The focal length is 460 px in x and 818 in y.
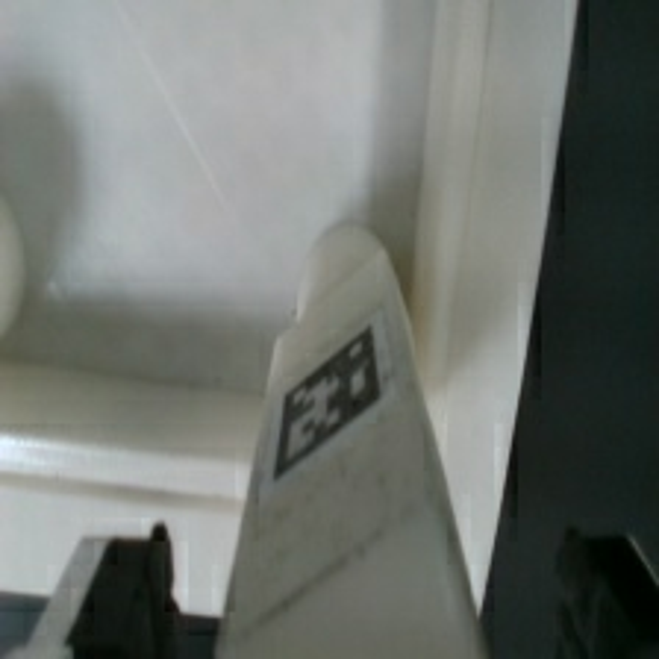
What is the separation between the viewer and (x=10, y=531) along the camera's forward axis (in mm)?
134

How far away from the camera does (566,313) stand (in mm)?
155

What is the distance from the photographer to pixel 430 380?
0.417 ft

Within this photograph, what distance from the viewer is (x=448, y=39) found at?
11.8 centimetres

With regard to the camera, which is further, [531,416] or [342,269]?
[531,416]

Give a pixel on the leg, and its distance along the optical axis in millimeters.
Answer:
(354, 442), 74 millimeters

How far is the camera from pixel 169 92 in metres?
0.133

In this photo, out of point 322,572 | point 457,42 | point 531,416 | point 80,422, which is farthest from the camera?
point 531,416

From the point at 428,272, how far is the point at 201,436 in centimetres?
7.0

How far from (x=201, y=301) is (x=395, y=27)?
7.5 centimetres

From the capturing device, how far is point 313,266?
0.139m

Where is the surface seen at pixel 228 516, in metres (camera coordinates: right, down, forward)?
(-0.031, 0.032, 0.135)

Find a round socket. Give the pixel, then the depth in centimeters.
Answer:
[13,272], 13.6 centimeters

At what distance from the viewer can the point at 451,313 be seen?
0.123 metres

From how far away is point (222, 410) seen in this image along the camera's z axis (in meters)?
0.145

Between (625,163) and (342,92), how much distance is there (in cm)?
9.0

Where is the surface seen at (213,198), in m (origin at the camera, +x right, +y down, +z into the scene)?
(-0.036, -0.021, 0.140)

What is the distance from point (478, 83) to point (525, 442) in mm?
84
